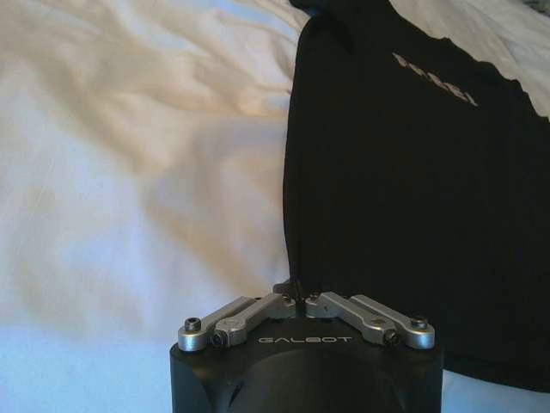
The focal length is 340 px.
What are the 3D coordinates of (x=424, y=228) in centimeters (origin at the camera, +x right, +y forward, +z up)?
(14.3, 32.7, -1.7)

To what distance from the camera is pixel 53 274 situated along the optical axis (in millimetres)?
173

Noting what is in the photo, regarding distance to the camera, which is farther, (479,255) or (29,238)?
(479,255)

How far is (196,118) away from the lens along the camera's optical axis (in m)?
0.27

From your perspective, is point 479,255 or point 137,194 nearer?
point 137,194

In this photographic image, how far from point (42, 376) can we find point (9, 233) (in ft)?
0.24

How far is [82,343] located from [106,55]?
0.23 metres

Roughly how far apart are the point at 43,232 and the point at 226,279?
0.10 metres

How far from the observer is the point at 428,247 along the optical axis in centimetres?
31.7

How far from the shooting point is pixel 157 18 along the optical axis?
34.2 cm

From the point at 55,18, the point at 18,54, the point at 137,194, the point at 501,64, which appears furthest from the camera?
the point at 501,64

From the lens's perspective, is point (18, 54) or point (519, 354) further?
point (519, 354)

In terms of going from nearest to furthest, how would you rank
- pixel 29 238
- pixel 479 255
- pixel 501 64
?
pixel 29 238
pixel 479 255
pixel 501 64

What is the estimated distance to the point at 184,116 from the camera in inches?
10.34

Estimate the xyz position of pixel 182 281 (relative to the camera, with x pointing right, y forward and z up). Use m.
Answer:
(-0.054, 0.193, -0.040)

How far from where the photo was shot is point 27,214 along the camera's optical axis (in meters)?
0.18

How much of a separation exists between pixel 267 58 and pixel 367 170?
0.16m

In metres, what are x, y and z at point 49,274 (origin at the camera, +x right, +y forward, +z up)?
(-0.117, 0.173, -0.033)

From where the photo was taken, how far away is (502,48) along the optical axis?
999mm

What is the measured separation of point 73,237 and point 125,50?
19.7 centimetres

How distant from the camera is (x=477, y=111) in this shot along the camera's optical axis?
0.55 metres

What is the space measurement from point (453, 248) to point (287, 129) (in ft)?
0.64

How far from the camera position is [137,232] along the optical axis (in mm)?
197
